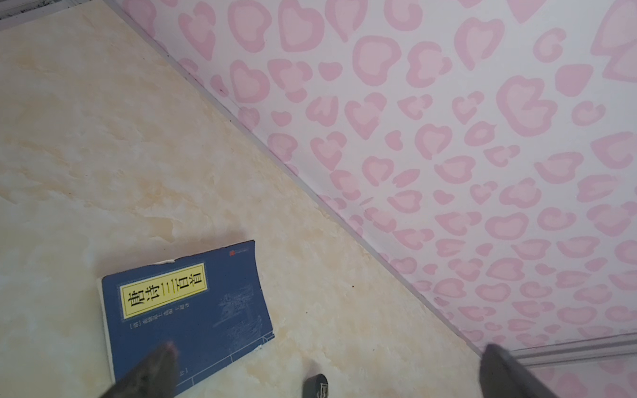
Question: What's the depth to the blue book seen at 187,314?
1. 0.811 m 2. 0.372 m 3. 1.768 m
Answer: 2

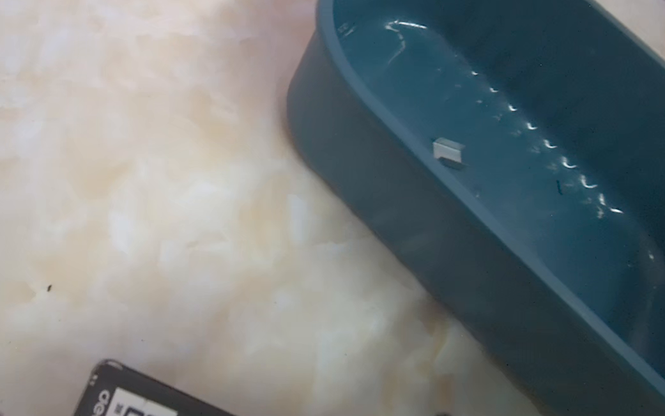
Question: What's the depth to the teal tub seen at 347,182?
1. 0.137 m 2. 0.208 m
Answer: 2

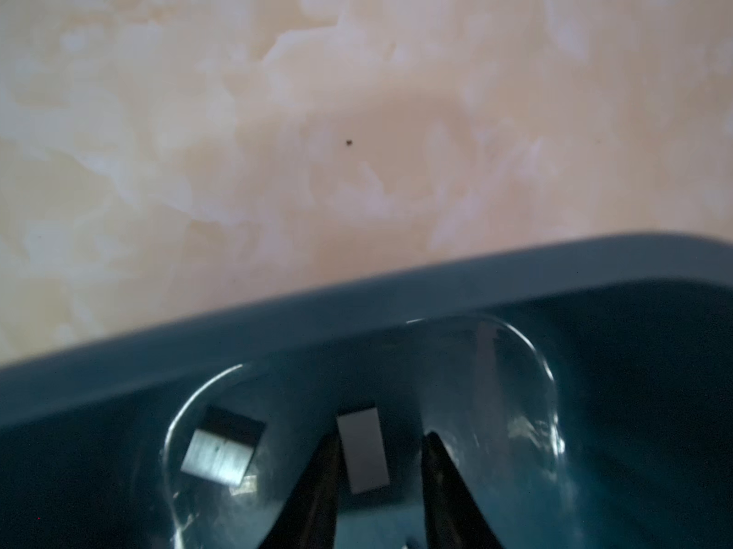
Question: What's the depth to the surface at 89,63?
1. 0.091 m 2. 0.046 m 3. 0.183 m
Answer: 1

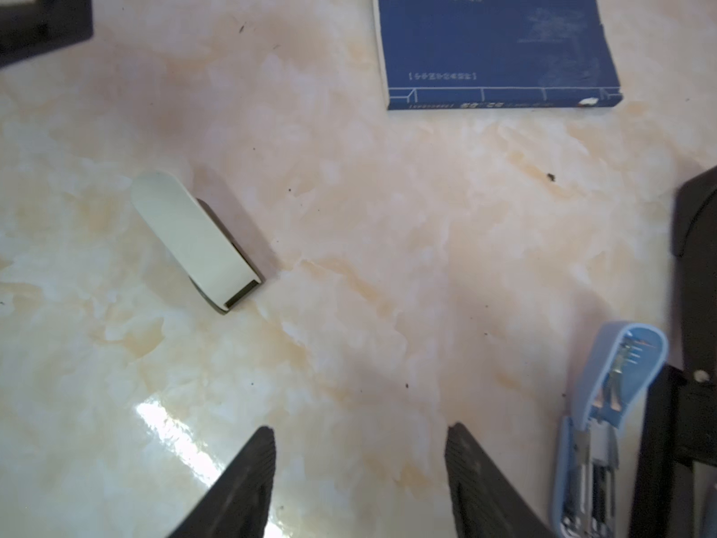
Question: What's the depth to the blue stapler seen at 616,387?
1. 0.270 m 2. 0.159 m 3. 0.094 m
Answer: 2

